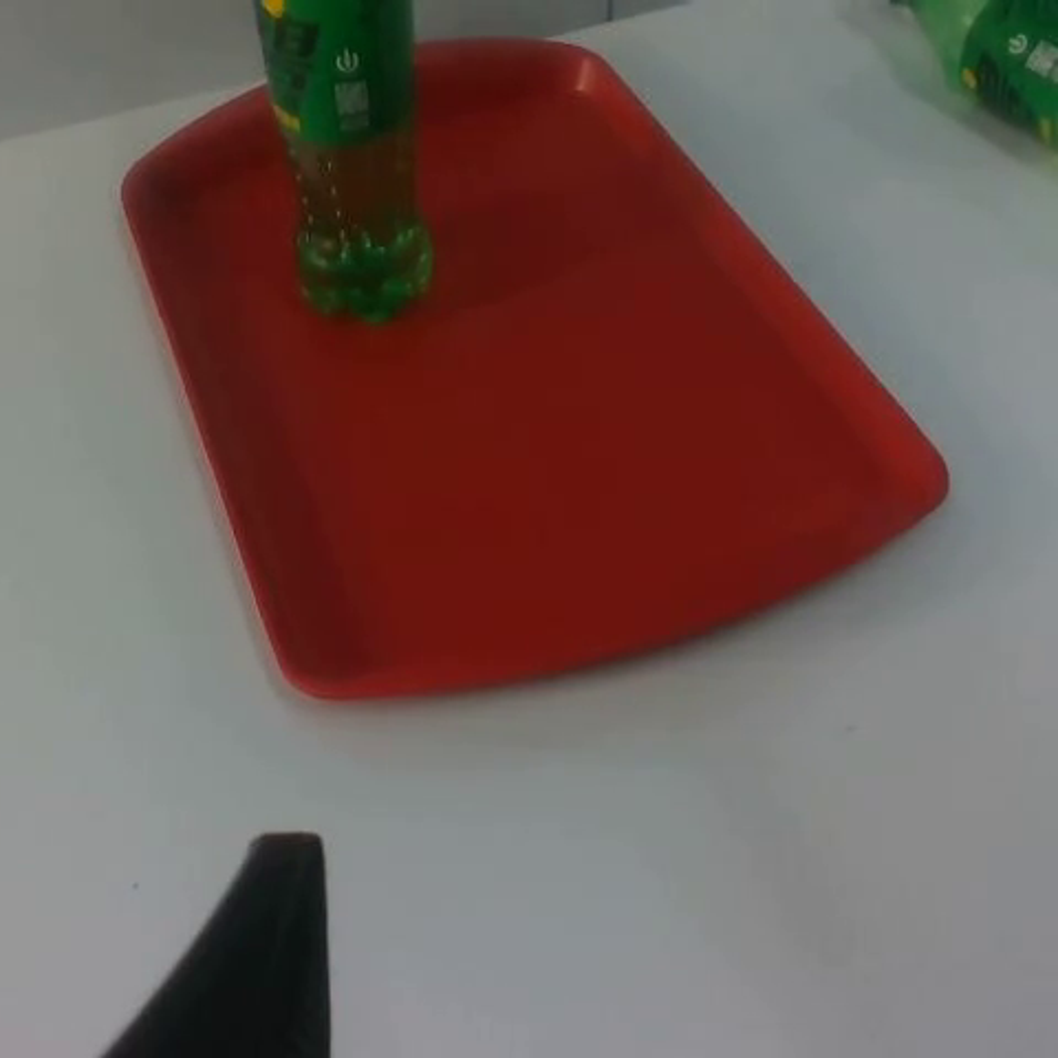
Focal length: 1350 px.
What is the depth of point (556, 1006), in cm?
40.1
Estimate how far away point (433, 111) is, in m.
0.68
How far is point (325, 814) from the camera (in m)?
0.45
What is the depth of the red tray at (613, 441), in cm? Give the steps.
Physical size ≈ 25.7 cm
Opposite edges: (207, 454), (774, 261)
Size in the image = sqrt((774 - 207)^2 + (454 - 261)^2) = 599 px
Distance from the camera = focal length * physical size / size in the image = 1350 * 25.7 / 599 = 57.9 cm
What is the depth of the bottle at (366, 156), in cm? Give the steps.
Physical size ≈ 4.9 cm
Opposite edges: (291, 163), (414, 153)
Size in the image = sqrt((414 - 291)^2 + (163 - 153)^2) = 123 px
Distance from the camera = focal length * physical size / size in the image = 1350 * 4.9 / 123 = 53.8 cm
